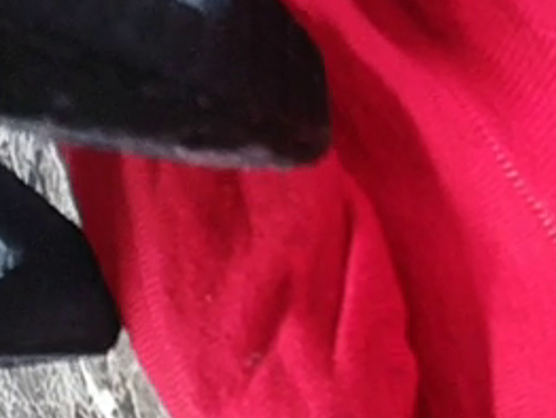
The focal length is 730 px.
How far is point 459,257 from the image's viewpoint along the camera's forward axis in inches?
2.99

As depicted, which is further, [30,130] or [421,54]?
[421,54]

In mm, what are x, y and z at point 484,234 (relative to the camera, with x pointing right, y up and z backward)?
(22, -3, -74)

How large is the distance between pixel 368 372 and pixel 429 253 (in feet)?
0.049

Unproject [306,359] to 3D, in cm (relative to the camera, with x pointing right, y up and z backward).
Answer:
(0.3, -1.5, -7.2)

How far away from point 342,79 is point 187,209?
0.073ft

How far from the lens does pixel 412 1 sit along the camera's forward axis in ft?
0.247

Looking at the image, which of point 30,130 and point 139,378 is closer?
point 30,130

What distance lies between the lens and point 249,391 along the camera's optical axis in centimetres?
7.3

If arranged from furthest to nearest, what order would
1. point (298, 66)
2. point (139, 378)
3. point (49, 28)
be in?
point (139, 378), point (298, 66), point (49, 28)

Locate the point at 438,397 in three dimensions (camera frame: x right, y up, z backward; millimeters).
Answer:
(18, -21, -78)

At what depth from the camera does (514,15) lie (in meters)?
0.068

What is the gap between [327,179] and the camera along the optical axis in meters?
0.079

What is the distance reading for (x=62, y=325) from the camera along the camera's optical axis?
0.083 metres

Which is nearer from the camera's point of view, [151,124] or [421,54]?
[151,124]

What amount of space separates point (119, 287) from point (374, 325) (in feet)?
0.096

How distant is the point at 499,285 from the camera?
74 millimetres

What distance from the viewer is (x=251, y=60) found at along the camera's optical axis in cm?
6.2

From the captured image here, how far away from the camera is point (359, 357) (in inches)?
2.84

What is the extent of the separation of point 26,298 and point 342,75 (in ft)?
0.146

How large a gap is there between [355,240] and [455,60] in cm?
2.2

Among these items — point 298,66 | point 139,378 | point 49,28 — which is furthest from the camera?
point 139,378
